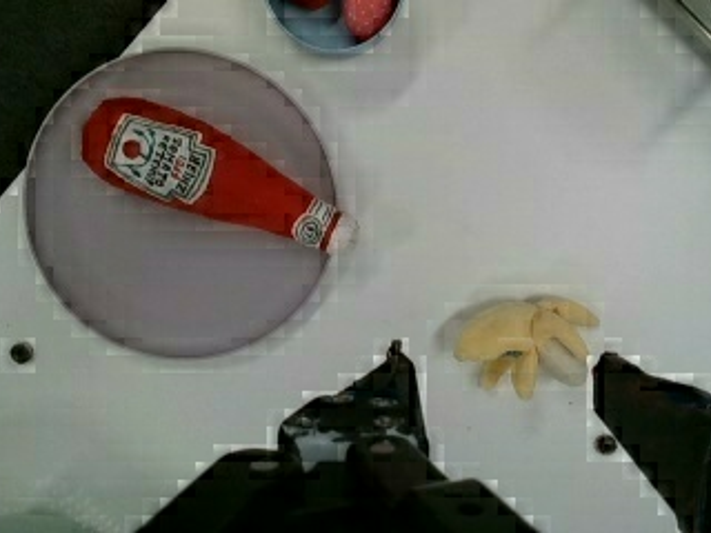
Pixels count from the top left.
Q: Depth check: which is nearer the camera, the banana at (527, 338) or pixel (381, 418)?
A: Pixel (381, 418)
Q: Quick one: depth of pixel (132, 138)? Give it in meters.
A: 0.506 meters
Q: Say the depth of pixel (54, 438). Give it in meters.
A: 0.583 meters
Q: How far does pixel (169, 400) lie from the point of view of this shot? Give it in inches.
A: 22.8 inches
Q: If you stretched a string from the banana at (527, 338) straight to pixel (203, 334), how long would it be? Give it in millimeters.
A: 265 millimeters
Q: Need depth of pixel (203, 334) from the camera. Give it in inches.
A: 22.2 inches
